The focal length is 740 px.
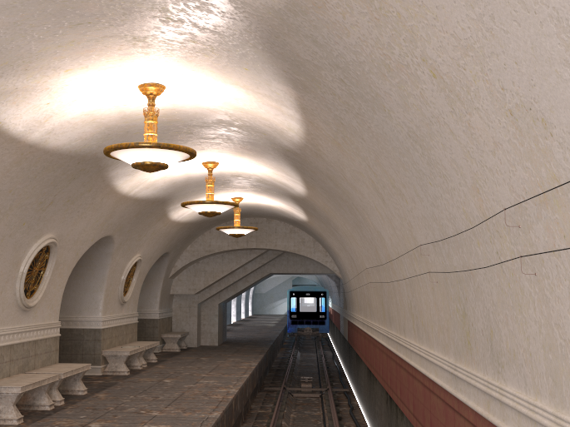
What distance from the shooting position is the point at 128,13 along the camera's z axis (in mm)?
5903

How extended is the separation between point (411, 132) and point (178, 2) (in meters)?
2.07

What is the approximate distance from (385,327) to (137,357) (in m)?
7.62

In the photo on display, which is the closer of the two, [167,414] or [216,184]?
[167,414]

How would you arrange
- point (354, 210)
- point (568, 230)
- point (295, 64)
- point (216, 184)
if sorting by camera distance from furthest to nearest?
point (216, 184)
point (354, 210)
point (295, 64)
point (568, 230)

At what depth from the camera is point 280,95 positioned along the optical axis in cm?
708

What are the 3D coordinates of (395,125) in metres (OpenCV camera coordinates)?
(0.74, -0.59, 5.00)

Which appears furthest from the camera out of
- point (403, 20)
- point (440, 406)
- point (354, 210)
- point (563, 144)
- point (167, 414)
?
point (167, 414)

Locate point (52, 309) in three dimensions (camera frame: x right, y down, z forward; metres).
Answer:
(-4.01, 1.65, 12.55)

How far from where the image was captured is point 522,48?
8.70 ft

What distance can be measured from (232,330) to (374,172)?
2856 centimetres

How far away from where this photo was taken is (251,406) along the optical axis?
18139 mm

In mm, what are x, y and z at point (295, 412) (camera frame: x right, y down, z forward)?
(257, 4858, 18108)

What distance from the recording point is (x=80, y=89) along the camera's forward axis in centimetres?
773

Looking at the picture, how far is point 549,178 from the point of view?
117 inches

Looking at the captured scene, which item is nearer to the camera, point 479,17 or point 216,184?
point 479,17

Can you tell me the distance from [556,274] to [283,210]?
15.4 m

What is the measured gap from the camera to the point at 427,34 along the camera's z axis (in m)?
3.41

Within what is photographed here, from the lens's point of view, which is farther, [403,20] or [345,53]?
[345,53]

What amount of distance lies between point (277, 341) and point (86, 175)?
65.0 ft

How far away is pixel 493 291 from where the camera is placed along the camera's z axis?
14.5ft

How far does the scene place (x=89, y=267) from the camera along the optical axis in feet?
50.8

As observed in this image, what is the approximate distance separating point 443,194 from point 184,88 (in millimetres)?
4081
